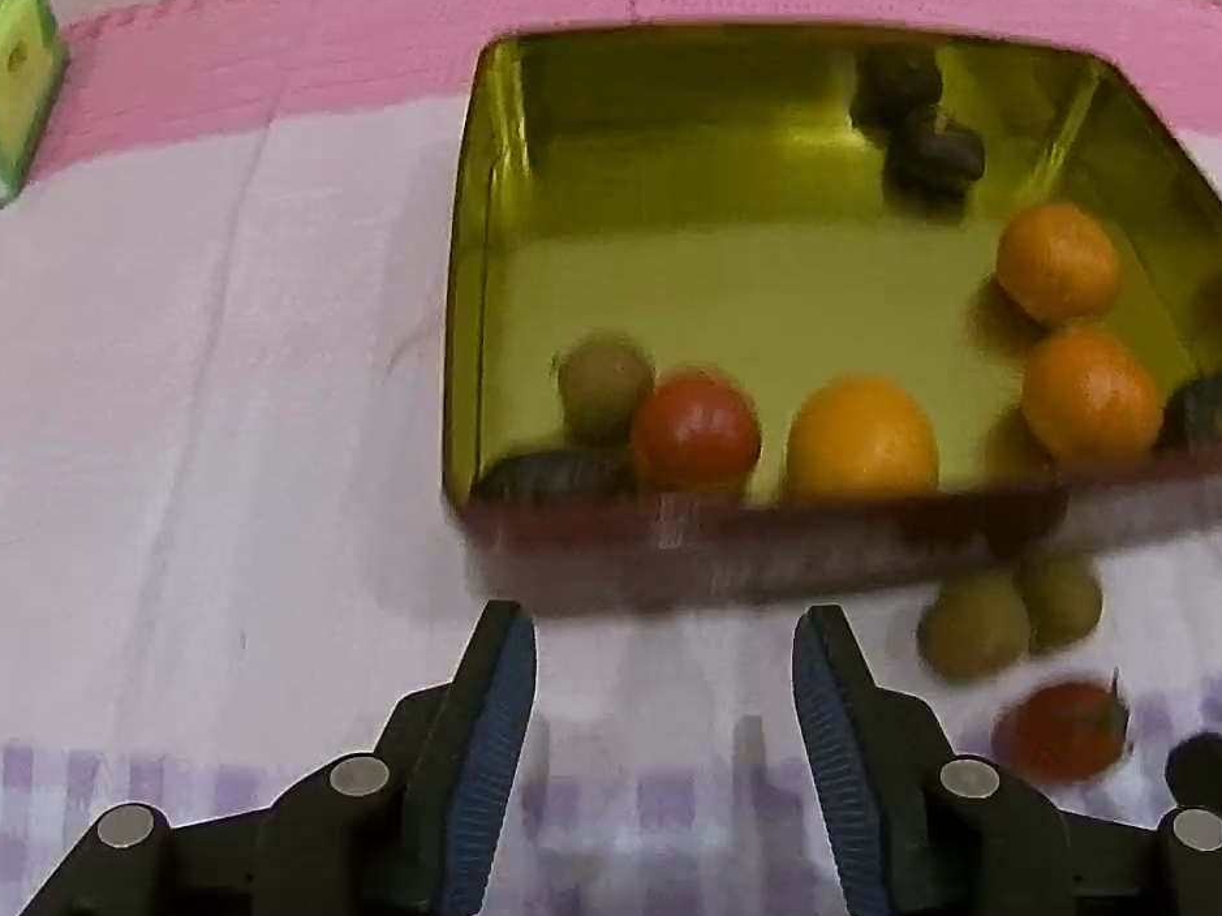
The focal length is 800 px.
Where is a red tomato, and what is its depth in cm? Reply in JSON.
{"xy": [1063, 727], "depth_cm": 15.1}
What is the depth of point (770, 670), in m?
0.183
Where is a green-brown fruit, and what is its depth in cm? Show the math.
Location: (605, 382)
Edge pixels: (556, 390), (652, 390)
Size in pixels = 652 - 556 = 96 px
Actual size ≈ 2.4 cm
Depth = focal length × actual size / size in pixels = 800 × 2.4 / 96 = 20.0 cm
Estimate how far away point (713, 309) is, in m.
0.241
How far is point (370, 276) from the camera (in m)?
0.246
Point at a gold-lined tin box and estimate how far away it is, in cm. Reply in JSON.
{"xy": [461, 265], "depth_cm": 19.0}
